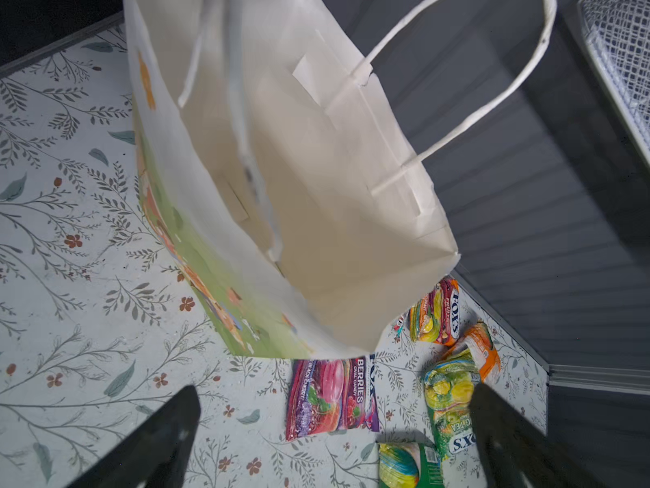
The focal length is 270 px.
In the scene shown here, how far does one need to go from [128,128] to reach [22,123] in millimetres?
92

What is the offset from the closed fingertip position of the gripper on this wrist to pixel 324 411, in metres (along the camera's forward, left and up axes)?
(0.260, 0.002, -0.152)

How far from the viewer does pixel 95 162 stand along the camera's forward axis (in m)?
0.328

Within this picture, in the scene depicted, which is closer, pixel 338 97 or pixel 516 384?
pixel 338 97

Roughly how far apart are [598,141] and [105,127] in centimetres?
62.4

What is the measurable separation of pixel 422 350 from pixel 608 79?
0.437 meters

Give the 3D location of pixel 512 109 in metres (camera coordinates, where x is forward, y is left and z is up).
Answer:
(0.365, -0.257, 0.172)

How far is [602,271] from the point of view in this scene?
475mm

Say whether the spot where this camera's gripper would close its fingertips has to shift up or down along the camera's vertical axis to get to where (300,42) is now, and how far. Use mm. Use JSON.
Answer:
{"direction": "up", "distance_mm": 189}

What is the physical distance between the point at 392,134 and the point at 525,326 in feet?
2.407

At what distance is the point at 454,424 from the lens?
1.515ft

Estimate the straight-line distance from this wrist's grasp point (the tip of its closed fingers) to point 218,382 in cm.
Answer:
29.1

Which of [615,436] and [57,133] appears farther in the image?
[615,436]

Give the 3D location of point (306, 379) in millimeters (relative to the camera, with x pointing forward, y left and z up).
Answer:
(355, 23, -164)

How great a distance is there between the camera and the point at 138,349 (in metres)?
0.304

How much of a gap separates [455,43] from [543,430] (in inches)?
31.64

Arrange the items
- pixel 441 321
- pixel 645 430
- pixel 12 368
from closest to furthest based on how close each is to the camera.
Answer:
pixel 12 368 < pixel 441 321 < pixel 645 430

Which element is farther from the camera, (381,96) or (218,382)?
(218,382)

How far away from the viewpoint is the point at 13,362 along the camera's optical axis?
25.7 cm

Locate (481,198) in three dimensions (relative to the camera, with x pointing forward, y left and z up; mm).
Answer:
(486, -283, 76)

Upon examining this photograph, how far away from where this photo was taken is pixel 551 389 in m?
0.753

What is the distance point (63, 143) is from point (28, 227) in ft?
0.314

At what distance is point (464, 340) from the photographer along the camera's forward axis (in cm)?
53.8

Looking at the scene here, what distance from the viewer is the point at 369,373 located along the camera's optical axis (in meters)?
0.403

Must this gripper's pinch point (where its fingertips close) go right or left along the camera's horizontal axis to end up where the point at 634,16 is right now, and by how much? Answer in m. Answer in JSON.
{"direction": "right", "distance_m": 0.221}

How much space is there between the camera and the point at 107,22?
378mm

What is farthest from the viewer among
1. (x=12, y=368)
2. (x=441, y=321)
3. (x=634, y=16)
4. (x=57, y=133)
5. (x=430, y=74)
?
(x=441, y=321)
